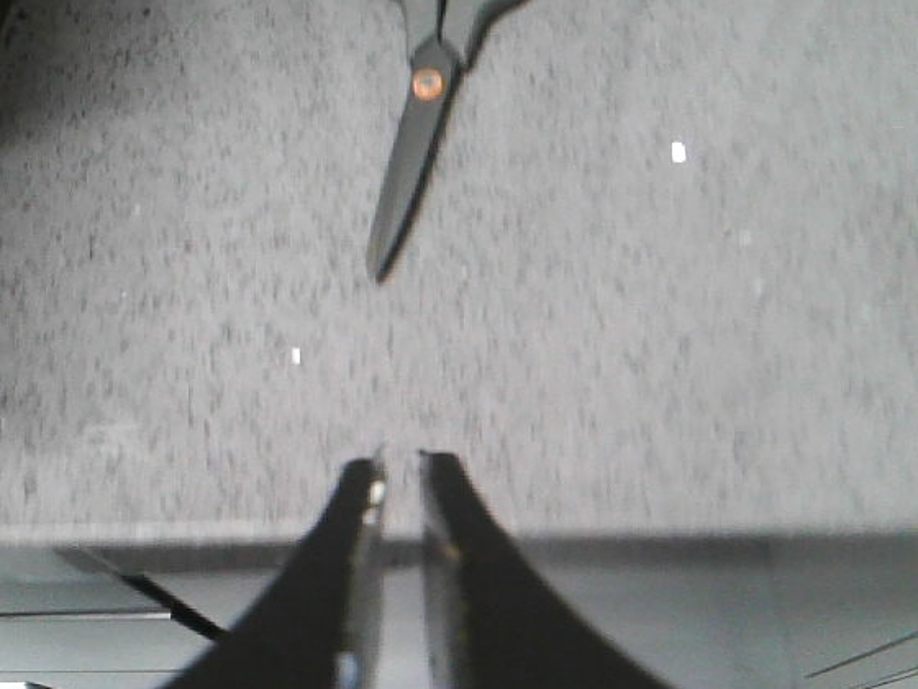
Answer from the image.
The distance separating the scissors at (435, 69) from the fingertips is 212 millimeters.
